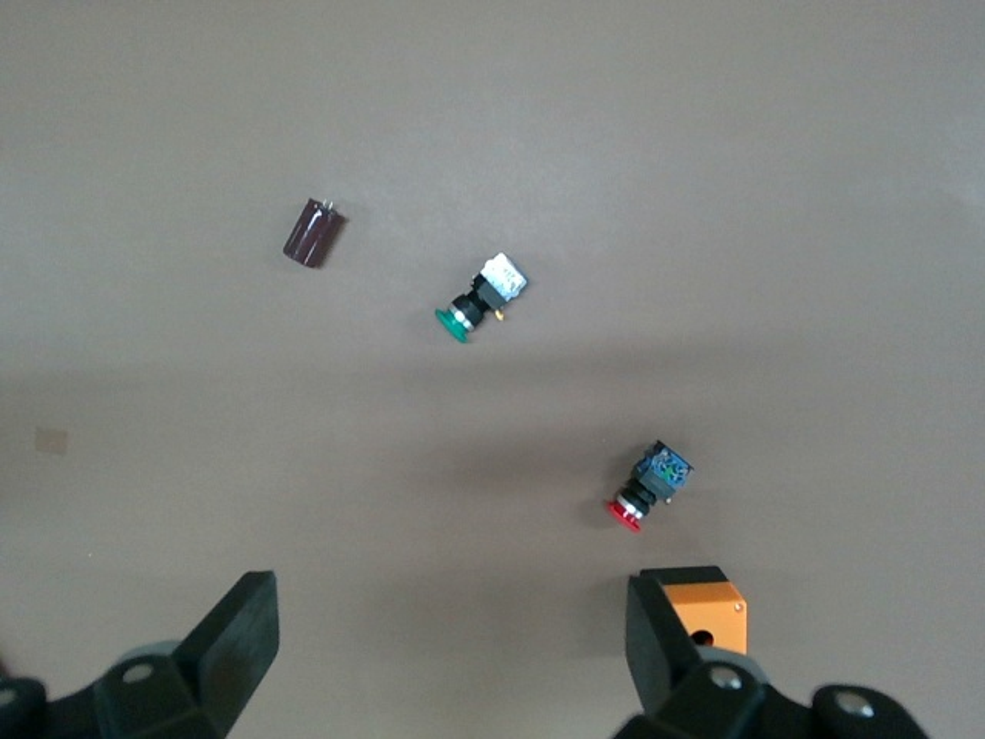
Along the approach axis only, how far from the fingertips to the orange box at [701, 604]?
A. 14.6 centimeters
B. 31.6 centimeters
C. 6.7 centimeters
B
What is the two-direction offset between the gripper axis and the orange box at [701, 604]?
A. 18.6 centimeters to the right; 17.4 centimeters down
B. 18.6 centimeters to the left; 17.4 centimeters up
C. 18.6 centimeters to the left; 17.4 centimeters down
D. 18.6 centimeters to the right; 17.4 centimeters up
A
